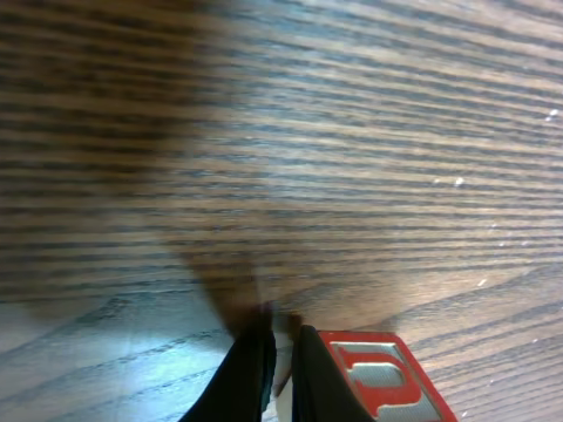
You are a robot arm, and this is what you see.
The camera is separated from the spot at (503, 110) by 3.2 in.
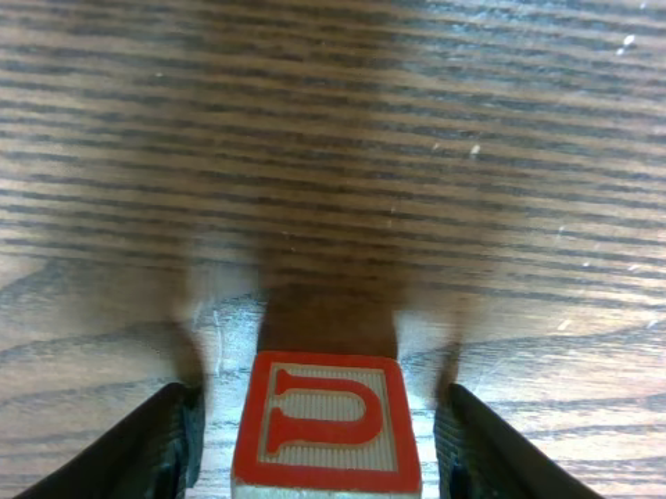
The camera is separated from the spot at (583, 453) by 4.3 in.
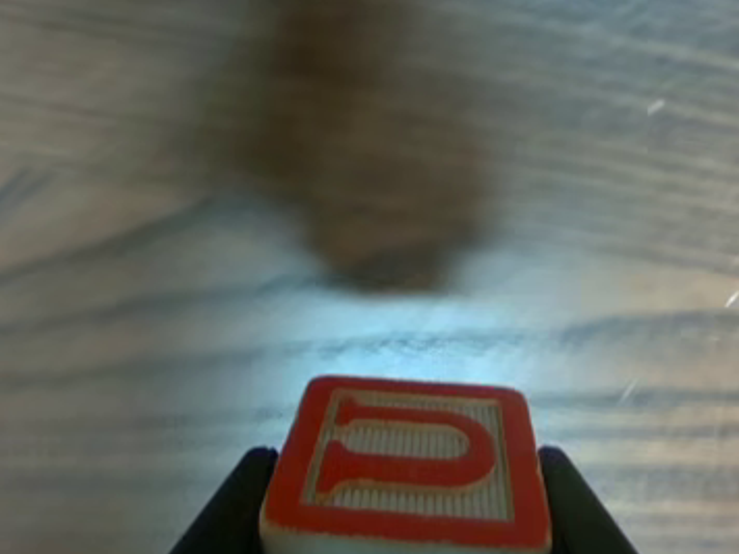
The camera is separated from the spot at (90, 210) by 4.8 in.
